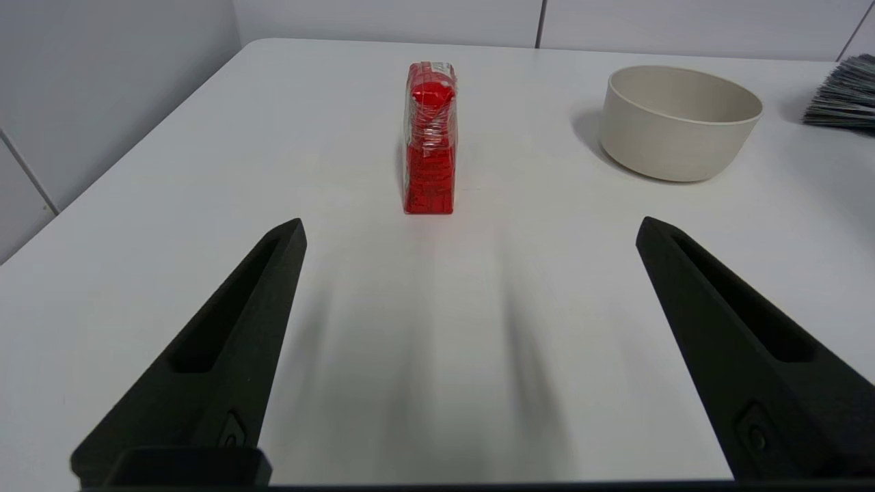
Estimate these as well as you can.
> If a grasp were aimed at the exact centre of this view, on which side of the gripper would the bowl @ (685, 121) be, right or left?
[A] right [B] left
[A]
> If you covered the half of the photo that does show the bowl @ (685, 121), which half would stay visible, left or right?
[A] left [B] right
[A]
